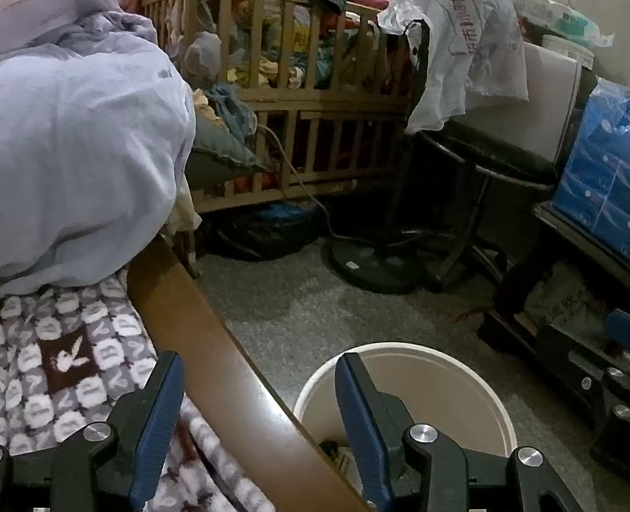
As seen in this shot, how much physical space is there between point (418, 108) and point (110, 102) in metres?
0.776

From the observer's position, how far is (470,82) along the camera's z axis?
0.886 m

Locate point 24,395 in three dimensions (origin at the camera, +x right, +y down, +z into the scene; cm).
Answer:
(-22.3, 10.9, 21.5)

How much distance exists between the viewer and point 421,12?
2.431ft

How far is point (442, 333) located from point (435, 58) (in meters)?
0.736

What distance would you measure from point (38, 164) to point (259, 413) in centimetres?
27.2

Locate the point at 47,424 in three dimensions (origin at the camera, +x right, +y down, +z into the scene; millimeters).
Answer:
(-192, 124, 203)

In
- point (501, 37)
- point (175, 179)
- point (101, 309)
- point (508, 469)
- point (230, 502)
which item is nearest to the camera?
point (508, 469)

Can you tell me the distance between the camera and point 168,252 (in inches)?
16.06

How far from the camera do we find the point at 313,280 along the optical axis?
114.1cm

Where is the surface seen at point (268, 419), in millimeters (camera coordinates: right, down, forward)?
(-32, 120, 258)

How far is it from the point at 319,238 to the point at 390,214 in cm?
28.3

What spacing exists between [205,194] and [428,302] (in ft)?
2.433

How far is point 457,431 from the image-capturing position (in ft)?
1.456

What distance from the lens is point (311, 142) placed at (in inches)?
42.50

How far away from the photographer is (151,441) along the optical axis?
2.95 inches

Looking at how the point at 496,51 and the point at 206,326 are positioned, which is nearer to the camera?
the point at 206,326

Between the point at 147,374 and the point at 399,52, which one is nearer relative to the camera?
the point at 147,374

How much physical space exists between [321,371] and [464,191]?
1077 millimetres

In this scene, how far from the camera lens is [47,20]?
0.380 metres

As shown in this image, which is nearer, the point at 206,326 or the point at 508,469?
the point at 508,469

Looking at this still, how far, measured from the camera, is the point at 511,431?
1.174ft

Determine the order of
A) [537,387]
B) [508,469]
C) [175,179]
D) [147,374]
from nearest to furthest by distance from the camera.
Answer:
[508,469]
[147,374]
[175,179]
[537,387]
